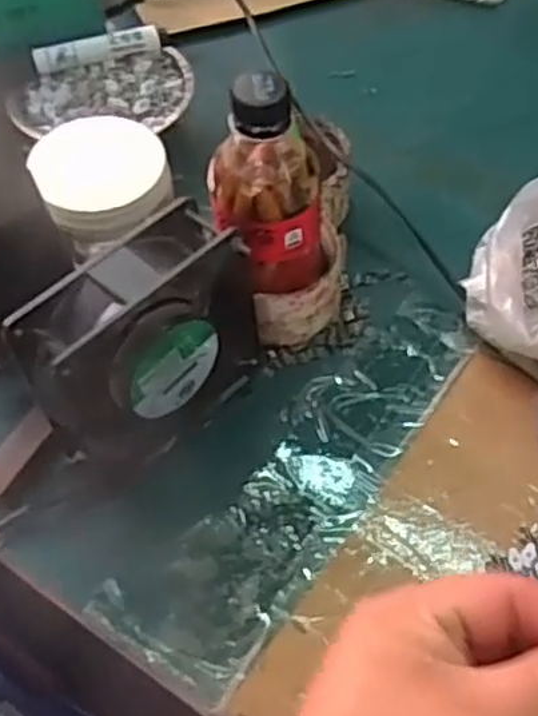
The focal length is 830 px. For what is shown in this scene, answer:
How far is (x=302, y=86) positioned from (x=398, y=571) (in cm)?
40.6

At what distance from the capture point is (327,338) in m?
0.517

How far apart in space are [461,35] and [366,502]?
45.1 cm

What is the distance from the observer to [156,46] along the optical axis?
61.3cm

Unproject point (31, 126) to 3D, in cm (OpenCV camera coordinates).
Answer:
(-15.9, -15.7, 59.0)

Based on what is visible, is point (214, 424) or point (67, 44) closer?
point (214, 424)

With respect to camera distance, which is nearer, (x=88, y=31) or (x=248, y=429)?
(x=248, y=429)

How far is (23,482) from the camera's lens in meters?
0.475

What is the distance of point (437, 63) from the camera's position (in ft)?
2.272

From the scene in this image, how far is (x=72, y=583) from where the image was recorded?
44.0 centimetres

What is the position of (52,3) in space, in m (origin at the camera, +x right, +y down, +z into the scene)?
(-0.146, -0.244, 0.598)

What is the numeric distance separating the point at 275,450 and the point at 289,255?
11.2 cm

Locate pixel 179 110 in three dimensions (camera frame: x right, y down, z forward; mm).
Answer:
(-60, -173, 597)

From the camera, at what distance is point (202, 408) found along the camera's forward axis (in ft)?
1.596

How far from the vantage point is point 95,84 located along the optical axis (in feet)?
1.956

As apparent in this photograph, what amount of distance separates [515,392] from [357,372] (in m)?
0.098

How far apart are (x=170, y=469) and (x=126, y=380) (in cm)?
7.4

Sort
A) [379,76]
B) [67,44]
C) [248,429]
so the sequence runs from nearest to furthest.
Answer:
1. [248,429]
2. [67,44]
3. [379,76]

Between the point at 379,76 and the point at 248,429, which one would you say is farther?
the point at 379,76

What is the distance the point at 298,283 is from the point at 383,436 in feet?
0.334

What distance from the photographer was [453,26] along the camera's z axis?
70.9 centimetres

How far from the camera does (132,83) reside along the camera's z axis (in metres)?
0.600

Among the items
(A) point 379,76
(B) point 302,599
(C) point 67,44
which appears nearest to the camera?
(B) point 302,599
